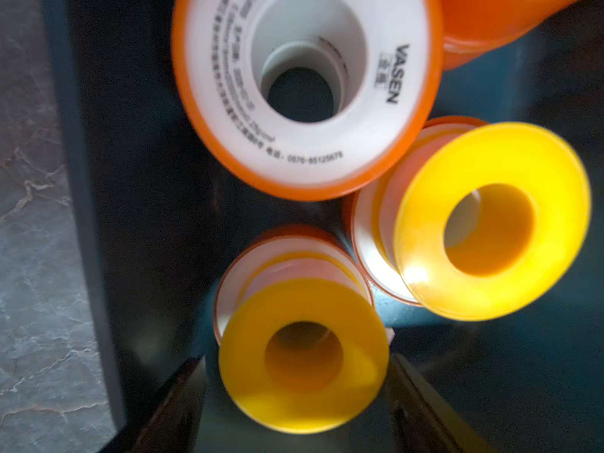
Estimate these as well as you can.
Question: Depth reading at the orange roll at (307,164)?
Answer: About 7.1 cm.

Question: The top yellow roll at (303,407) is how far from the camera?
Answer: About 9.2 cm.

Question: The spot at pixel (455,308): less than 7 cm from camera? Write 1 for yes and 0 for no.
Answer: 0

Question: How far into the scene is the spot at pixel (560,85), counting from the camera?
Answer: About 9.9 cm.

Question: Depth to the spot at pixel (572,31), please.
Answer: About 9.5 cm.

